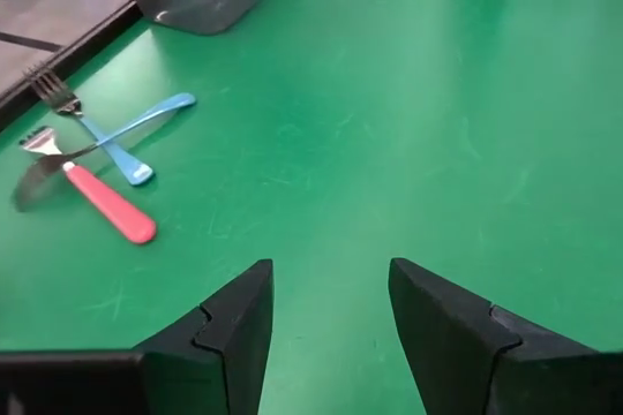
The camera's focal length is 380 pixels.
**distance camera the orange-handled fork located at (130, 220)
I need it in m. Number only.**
0.263

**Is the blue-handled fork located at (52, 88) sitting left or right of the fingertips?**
left

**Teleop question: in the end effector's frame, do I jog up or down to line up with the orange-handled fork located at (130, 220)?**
down

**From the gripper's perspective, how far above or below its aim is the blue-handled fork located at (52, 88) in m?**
up 0.045

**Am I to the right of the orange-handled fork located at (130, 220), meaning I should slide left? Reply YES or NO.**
YES.

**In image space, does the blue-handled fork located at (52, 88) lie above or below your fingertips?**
Above.

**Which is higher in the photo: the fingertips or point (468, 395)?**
The fingertips.

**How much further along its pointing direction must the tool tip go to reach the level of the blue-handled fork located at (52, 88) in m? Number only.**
0.291

